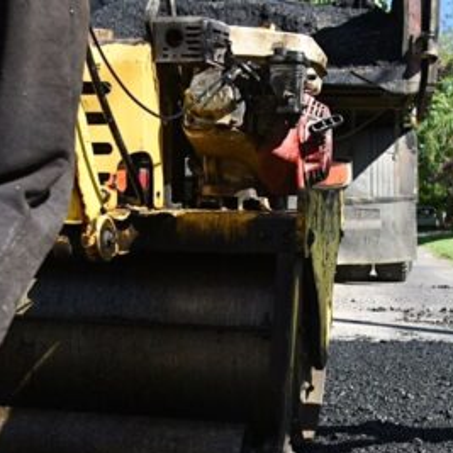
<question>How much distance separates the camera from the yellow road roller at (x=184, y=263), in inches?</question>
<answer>About 110.2 inches</answer>
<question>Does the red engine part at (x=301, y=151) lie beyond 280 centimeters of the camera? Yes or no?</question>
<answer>Yes</answer>
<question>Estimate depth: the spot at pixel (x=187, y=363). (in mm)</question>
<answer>About 2780 millimeters</answer>
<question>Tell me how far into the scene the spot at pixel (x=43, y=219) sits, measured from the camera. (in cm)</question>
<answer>About 197.2 centimeters</answer>
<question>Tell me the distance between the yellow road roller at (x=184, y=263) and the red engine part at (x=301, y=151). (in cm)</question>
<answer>About 80.7 centimeters</answer>
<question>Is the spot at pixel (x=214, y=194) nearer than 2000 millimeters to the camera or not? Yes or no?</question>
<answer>No</answer>
